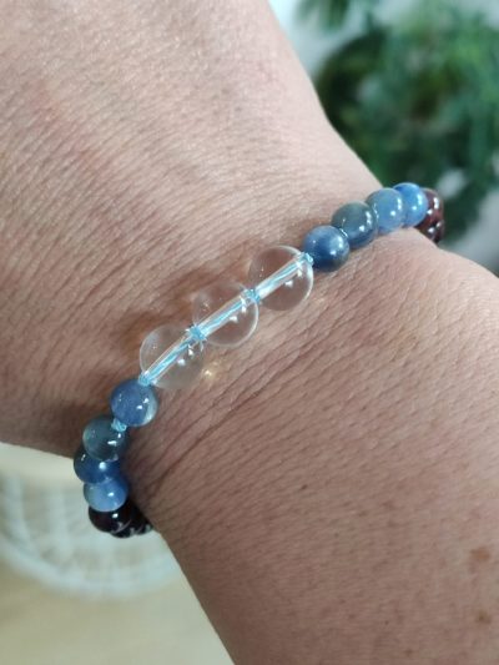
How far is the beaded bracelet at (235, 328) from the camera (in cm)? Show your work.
Edges: (88, 517), (420, 185)
Physical size ≈ 7.5 cm
Size in pixels = √((420 - 88)² + (517 - 185)²) = 470 px
Focal length ≈ 500 px
Distance = focal length × physical size / size in pixels = 500 × 7.5 / 470 = 8.0 cm
